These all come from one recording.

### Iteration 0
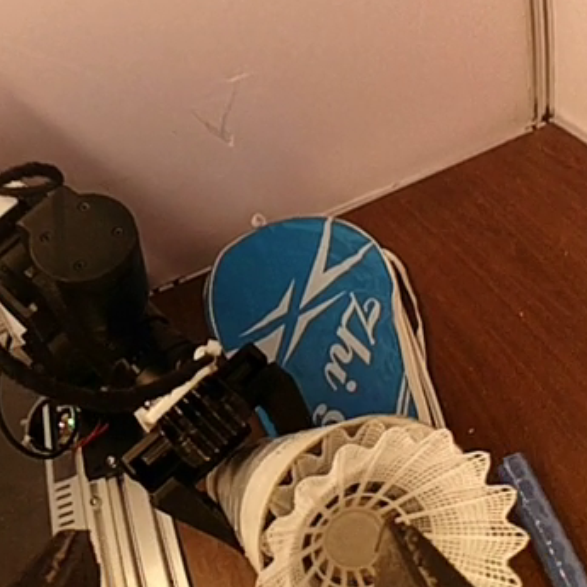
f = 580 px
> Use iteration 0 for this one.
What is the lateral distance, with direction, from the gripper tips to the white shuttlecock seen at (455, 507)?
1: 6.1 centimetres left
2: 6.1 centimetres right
2

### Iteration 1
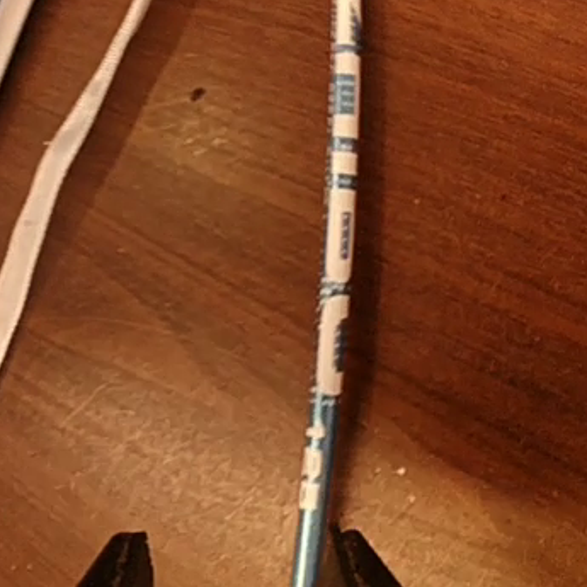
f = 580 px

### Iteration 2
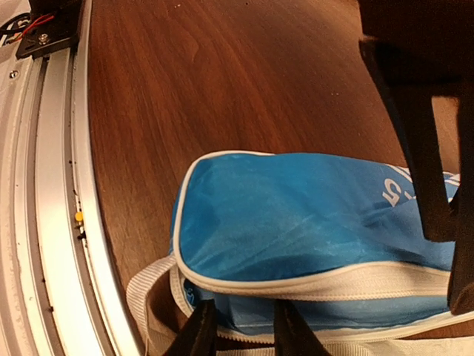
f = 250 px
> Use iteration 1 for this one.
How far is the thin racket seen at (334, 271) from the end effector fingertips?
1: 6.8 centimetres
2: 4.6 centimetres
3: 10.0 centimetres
1
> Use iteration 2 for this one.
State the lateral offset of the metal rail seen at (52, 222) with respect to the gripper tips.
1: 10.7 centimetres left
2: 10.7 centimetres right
1
